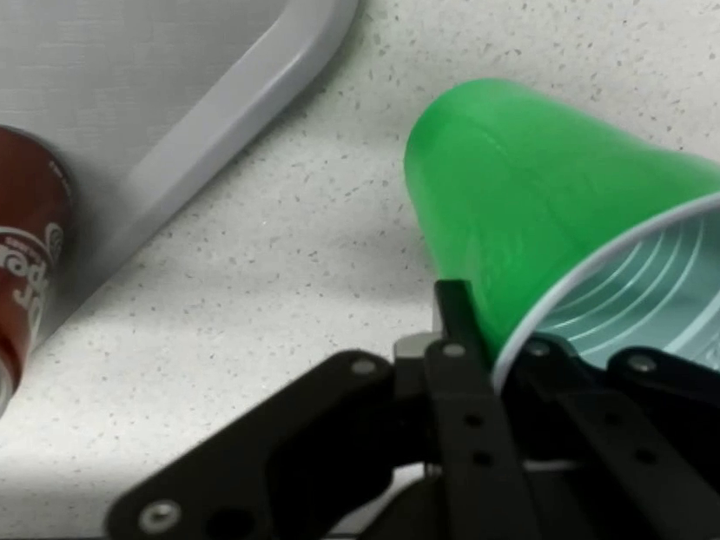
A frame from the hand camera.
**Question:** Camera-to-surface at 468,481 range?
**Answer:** About 0.084 m.

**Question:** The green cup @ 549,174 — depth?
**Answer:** The green cup @ 549,174 sits about 0.151 m away.

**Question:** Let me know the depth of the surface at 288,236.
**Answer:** The camera is 0.291 m from the surface at 288,236.

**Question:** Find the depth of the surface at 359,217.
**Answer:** Maybe 0.292 m.

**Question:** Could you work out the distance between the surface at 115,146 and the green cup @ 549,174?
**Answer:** Somewhere around 0.172 m.

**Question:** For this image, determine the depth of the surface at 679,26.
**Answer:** 0.260 m, roughly.

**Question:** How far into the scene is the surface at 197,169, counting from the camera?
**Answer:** It's roughly 0.244 m from the lens.

